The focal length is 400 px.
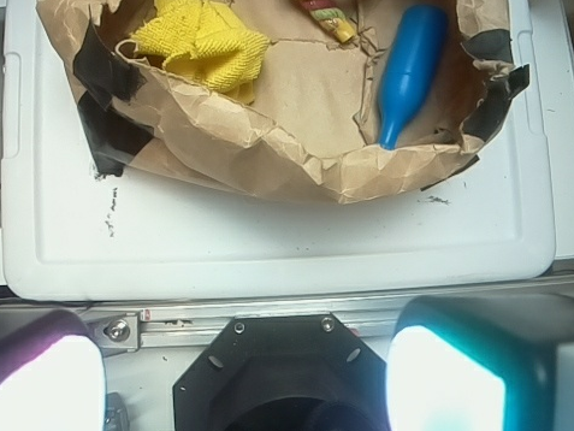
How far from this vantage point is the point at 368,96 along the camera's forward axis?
0.968 ft

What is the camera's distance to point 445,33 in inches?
10.88

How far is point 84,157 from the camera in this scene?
0.275 m

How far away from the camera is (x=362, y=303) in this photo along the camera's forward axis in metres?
0.300

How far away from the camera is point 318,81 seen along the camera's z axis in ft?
0.961

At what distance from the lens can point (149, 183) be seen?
28.0 centimetres

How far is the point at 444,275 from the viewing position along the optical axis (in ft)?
1.003

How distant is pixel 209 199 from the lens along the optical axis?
285mm

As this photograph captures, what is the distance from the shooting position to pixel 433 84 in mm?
280
